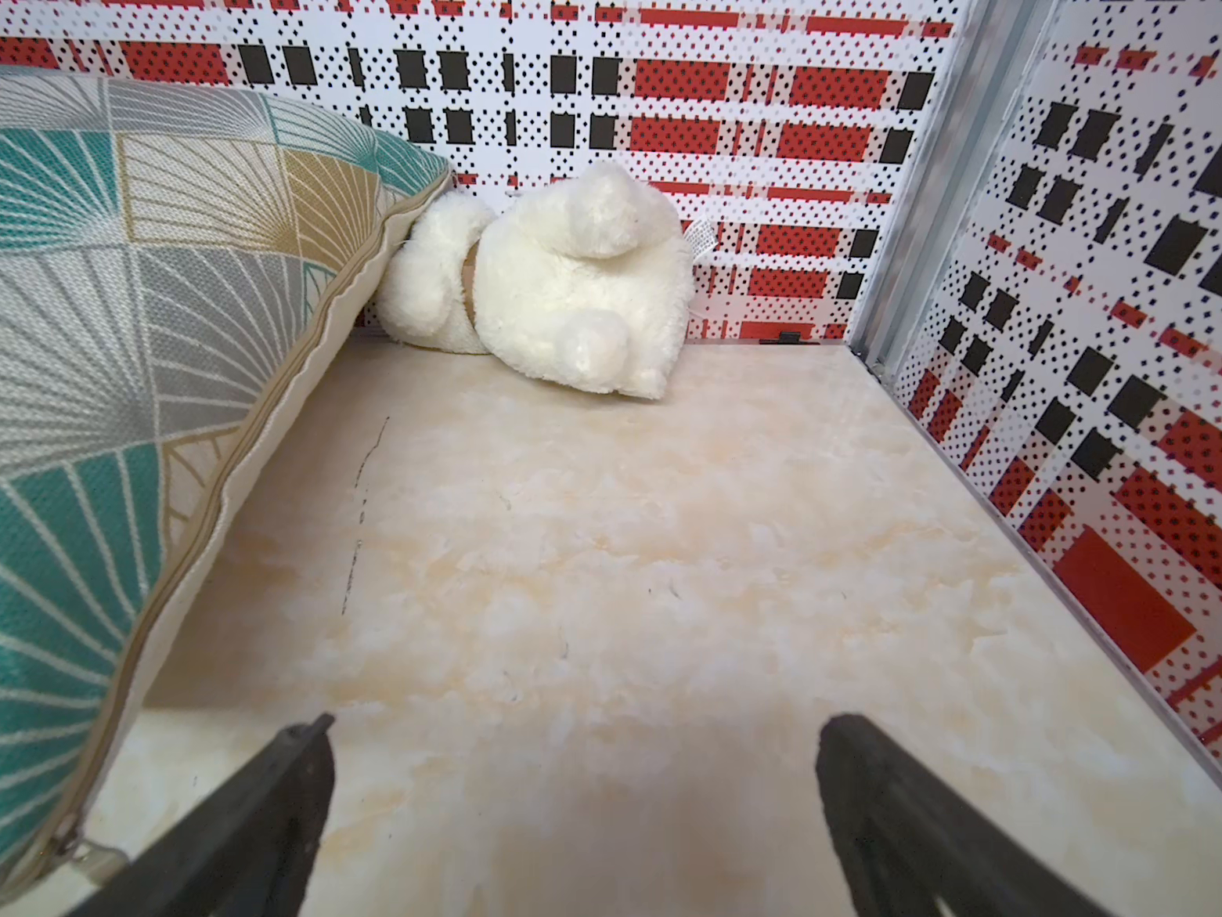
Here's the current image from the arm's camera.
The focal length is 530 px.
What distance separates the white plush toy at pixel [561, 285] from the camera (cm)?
~33.5 cm.
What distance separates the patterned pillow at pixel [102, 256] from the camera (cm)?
~17.3 cm.
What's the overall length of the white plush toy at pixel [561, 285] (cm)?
~19.9 cm.
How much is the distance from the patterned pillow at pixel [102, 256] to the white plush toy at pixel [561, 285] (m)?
~0.225 m.
